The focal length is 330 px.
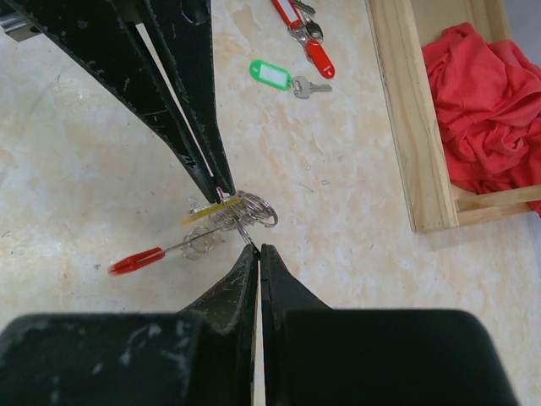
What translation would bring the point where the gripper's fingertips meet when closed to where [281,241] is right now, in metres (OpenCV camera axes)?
(0.015, 0.015, 0.174)

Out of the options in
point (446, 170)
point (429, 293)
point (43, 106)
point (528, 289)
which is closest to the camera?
point (43, 106)

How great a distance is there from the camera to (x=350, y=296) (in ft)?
1.146

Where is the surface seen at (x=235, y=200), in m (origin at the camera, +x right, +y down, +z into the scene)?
(-0.016, -0.002, 0.152)

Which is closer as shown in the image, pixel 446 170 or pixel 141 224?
pixel 141 224

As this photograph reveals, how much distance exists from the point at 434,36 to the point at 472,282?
35.5cm

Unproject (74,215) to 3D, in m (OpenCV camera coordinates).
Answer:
(-0.148, 0.007, 0.248)

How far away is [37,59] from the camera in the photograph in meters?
0.253

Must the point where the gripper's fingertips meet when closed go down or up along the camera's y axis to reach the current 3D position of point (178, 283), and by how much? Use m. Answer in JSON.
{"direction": "down", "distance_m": 0.045}

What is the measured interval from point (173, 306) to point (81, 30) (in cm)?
23.1

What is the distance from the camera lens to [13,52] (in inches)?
9.72

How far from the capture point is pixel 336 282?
1.131 ft

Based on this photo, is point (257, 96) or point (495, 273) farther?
point (495, 273)

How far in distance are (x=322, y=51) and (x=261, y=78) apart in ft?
0.298

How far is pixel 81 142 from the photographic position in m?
0.258

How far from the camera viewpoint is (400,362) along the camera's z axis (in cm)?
3.1

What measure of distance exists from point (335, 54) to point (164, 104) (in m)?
0.346

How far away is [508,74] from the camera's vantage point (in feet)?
1.275

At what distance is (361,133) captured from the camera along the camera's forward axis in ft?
1.289

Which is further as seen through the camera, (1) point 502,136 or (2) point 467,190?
(2) point 467,190

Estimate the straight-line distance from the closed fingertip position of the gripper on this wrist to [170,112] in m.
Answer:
0.072

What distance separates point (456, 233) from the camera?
444 mm

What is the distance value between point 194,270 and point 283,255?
0.087 meters

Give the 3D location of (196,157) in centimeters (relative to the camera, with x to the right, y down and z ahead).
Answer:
(-2.7, -1.8, 12.1)

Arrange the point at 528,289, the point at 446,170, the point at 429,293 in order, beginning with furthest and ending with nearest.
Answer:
the point at 528,289 → the point at 429,293 → the point at 446,170

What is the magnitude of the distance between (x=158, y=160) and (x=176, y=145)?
0.181m

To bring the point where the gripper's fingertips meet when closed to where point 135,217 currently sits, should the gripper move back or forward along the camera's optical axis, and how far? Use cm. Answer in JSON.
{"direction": "forward", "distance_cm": 11.8}
